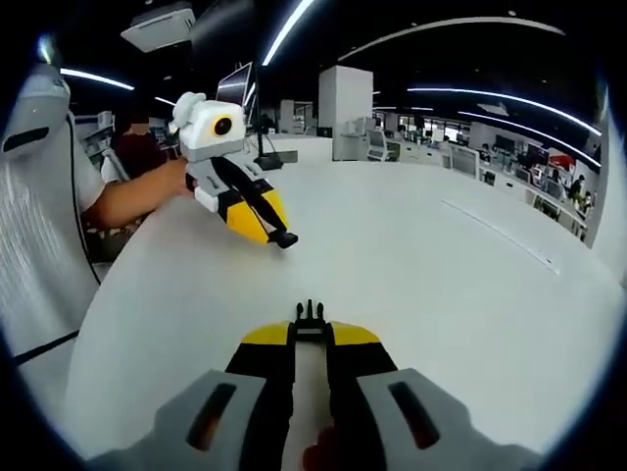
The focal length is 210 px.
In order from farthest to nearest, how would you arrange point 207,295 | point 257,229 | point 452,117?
1. point 452,117
2. point 257,229
3. point 207,295

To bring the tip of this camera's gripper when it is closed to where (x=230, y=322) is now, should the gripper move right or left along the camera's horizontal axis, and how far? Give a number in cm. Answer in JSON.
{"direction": "left", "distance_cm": 7.1}

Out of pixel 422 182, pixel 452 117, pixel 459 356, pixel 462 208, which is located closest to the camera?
pixel 459 356

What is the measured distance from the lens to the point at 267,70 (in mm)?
3993

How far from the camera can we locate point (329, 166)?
62.4cm

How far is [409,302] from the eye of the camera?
15.0 centimetres

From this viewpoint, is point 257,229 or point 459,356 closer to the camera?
point 459,356

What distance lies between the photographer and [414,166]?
73.8 cm

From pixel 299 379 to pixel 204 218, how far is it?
27.4 cm

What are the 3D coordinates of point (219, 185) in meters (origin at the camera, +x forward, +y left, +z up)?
(0.206, 0.101, 0.054)

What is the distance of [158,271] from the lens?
0.582 ft

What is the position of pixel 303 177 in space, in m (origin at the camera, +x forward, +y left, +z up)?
(0.494, 0.022, 0.142)

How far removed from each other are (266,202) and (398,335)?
0.178m

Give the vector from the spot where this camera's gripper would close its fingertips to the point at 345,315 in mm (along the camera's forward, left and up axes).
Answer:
(15, -13, -3)

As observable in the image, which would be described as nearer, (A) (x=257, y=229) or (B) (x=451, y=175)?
(A) (x=257, y=229)

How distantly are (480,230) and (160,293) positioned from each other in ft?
1.445

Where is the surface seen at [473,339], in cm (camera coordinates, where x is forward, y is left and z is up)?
(10.7, -12.3, -7.9)

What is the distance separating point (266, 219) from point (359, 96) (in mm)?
5095

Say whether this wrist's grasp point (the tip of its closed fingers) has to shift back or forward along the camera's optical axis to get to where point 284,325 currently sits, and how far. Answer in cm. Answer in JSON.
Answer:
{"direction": "back", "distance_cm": 2.0}

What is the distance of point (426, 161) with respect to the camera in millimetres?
2320

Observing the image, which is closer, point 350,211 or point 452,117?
point 350,211

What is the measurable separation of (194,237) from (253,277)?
12.2 cm

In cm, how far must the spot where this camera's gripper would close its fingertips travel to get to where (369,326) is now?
3.1

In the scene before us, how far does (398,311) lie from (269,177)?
0.445m

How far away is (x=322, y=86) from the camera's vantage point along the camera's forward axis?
14.231 feet

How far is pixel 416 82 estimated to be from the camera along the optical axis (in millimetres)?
3529

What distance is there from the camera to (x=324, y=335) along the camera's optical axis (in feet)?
0.390
